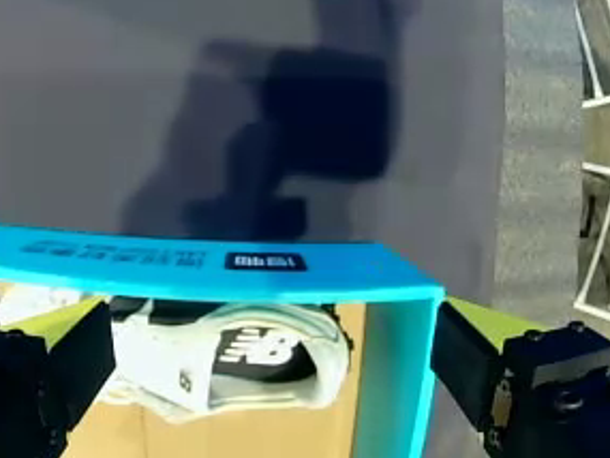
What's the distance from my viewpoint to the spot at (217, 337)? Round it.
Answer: 0.29 m
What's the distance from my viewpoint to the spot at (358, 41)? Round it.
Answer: 0.38 m
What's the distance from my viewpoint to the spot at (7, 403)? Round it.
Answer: 0.06 m
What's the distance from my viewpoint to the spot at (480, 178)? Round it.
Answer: 0.41 m
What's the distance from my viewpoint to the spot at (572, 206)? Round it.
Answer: 0.44 m
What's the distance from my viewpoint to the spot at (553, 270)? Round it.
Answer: 0.45 m
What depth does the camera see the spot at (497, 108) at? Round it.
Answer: 0.41 m
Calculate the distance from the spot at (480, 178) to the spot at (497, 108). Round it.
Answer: 0.07 m
